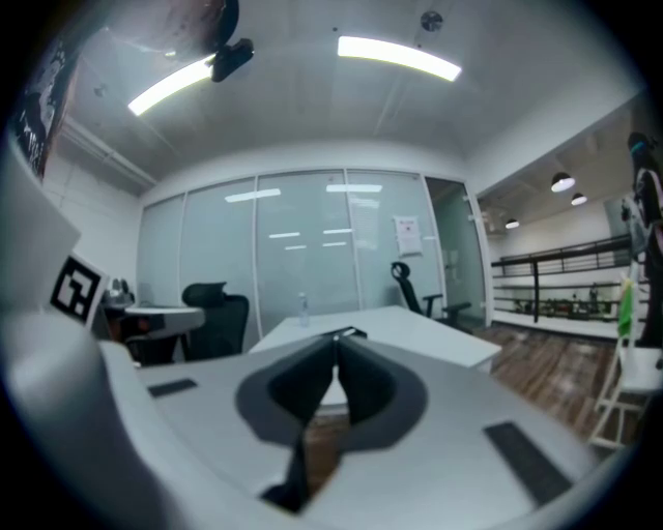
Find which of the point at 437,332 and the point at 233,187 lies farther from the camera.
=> point at 233,187
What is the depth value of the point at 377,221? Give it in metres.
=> 1.72
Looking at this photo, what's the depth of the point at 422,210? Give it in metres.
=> 1.79
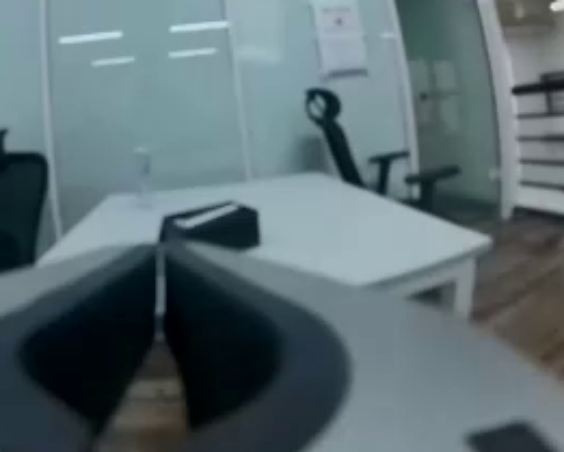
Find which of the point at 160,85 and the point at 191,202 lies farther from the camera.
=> point at 160,85
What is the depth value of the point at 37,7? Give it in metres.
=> 1.14
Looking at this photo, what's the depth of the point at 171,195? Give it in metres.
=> 1.36
